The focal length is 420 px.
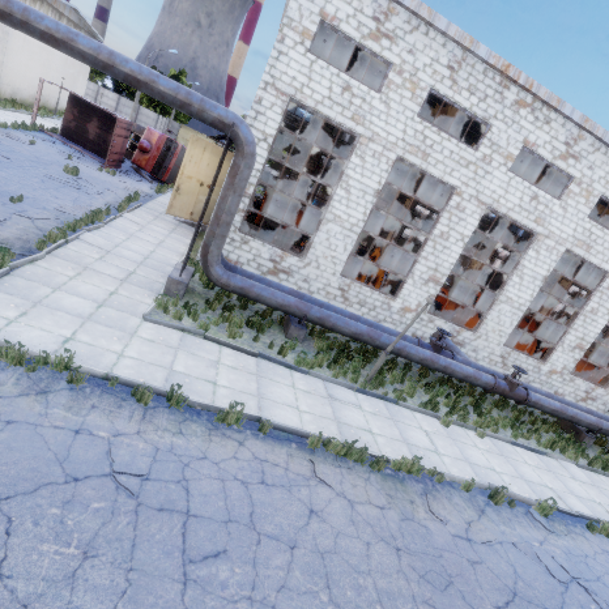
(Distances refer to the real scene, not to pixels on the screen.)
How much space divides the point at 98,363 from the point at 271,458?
3746 millimetres

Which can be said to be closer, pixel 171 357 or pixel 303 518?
pixel 303 518

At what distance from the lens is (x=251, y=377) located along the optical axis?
1012cm

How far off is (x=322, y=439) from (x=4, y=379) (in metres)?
5.52

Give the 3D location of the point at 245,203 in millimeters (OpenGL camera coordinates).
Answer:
(-2248, 3778, -16350)

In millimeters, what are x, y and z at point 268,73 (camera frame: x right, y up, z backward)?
(-1215, 7841, -15077)

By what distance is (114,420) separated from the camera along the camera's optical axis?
679 cm

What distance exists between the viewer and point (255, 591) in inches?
196

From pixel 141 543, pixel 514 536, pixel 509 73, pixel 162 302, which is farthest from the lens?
pixel 509 73

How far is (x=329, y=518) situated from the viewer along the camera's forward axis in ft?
22.0

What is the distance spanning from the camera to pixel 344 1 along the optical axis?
14669 millimetres

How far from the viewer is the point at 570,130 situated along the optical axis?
16.9 m

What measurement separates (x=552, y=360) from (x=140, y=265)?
19.4 m

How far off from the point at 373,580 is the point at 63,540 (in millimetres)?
4196

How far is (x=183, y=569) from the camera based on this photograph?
16.0ft

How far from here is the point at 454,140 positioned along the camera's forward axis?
16508 millimetres

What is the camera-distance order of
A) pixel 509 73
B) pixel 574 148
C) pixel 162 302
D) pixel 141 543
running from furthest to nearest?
pixel 574 148, pixel 509 73, pixel 162 302, pixel 141 543

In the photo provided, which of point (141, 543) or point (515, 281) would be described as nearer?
point (141, 543)

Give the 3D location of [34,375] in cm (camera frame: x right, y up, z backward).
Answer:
(-446, -121, -700)

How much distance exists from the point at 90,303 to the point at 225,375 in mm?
3663

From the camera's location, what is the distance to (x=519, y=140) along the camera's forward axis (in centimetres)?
1681

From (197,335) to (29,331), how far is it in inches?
150
